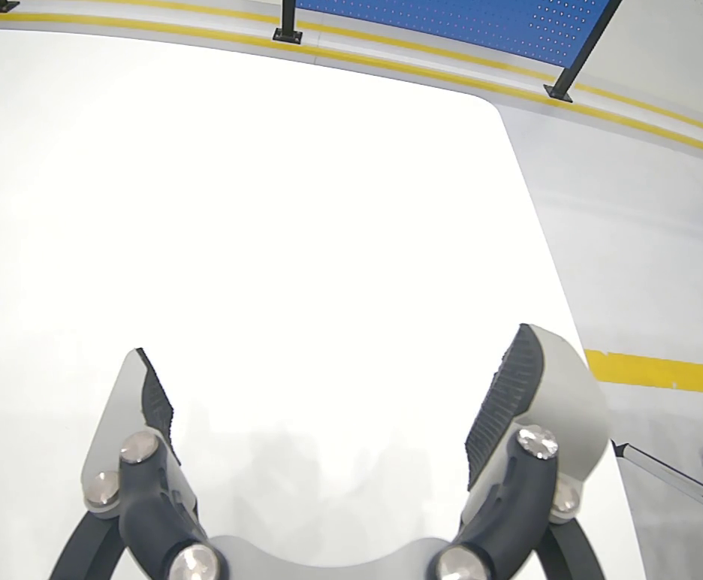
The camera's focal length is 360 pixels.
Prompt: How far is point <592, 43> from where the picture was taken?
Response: Around 179.0 centimetres.

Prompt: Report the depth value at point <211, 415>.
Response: It's roughly 18.5 centimetres from the lens.

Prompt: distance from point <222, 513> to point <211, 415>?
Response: About 4.7 centimetres.

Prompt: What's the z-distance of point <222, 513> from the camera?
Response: 16.0 centimetres from the camera.

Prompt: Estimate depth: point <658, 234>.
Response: 160.2 centimetres.

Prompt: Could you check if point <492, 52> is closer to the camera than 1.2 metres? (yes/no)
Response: No

